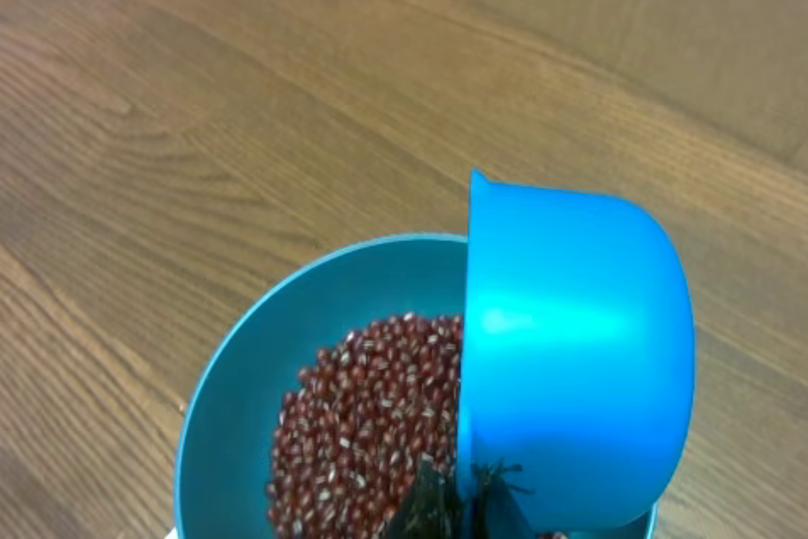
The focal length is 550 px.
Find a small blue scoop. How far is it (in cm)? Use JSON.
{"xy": [576, 334], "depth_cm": 9.7}
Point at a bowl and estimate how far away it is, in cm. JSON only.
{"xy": [393, 275], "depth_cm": 23.9}
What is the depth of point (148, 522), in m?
0.269
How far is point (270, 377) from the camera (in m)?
0.234
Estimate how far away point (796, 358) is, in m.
0.324
